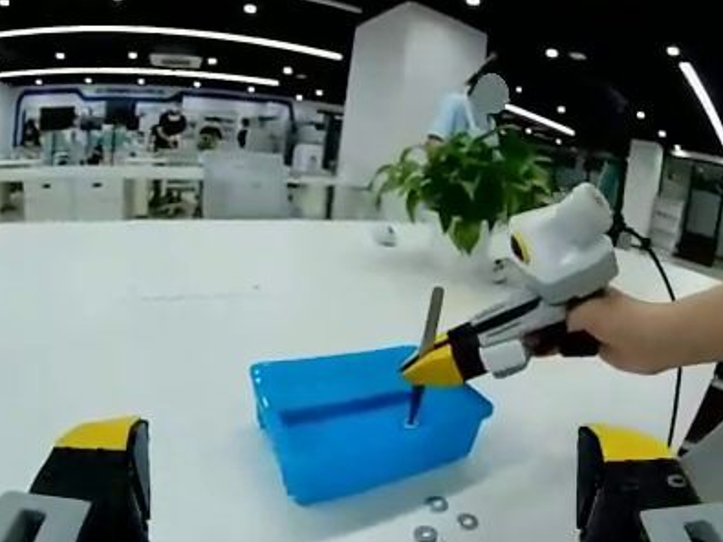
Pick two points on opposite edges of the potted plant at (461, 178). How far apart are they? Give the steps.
True size ≈ 20.6 cm
Endpoints: (440, 145), (493, 227)
Apparent size = √((493 - 440)² + (227 - 145)²) = 98 px
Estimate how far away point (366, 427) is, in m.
0.310
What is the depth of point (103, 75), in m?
4.132
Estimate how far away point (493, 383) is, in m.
0.404
